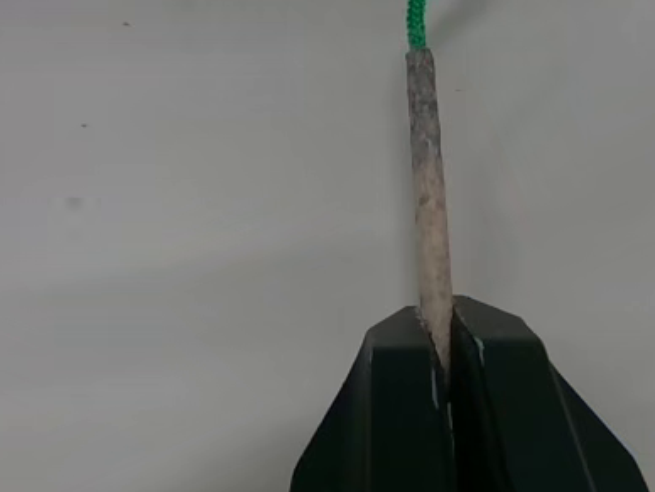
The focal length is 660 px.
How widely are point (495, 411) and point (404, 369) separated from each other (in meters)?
0.01

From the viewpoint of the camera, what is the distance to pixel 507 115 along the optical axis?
126mm

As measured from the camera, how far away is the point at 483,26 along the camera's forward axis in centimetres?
13.5

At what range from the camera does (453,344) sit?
82 mm

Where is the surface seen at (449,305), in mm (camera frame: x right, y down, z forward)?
(17, 8, 88)

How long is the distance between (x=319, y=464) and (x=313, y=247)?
0.05 metres

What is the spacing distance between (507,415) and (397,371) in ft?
0.04

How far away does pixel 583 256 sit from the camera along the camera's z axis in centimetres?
11.5

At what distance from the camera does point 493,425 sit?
0.06m

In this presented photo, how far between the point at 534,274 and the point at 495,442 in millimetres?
54

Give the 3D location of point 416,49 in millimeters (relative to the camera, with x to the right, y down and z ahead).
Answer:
(16, -35, 118)

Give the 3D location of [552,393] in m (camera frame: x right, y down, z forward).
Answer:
(0.024, 0.015, 0.068)

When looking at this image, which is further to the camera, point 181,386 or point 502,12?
point 502,12

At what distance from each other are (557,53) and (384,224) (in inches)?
2.15

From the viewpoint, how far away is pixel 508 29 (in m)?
0.14

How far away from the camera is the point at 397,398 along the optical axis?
0.07 meters

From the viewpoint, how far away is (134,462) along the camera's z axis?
0.327ft

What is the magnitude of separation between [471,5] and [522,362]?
92 mm

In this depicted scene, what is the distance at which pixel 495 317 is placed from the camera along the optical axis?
0.08 meters

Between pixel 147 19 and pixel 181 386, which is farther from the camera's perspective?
pixel 147 19
